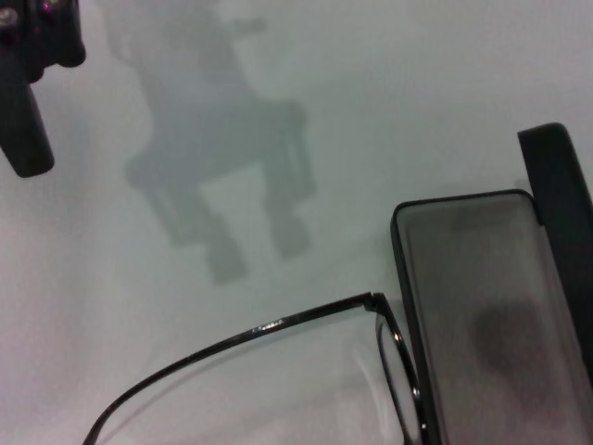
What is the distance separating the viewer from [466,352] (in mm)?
249

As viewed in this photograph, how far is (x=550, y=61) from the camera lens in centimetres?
30.5

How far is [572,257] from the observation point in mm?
189

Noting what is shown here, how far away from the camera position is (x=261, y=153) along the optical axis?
0.930 feet

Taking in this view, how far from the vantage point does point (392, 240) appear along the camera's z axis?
26.9 cm

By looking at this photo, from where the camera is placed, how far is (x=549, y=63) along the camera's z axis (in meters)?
0.30

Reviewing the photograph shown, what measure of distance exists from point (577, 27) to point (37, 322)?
12.45 inches

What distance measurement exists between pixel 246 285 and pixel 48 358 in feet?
0.30

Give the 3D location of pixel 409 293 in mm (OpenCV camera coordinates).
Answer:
(48, 32, 256)

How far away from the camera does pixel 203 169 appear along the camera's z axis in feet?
0.92

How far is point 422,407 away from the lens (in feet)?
0.80

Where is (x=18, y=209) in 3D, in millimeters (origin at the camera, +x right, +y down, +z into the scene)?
(-136, -7, 272)

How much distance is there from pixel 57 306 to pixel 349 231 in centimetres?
13.8

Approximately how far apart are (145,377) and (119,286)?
4.4cm

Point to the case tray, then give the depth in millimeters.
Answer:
(491, 316), 254 millimeters
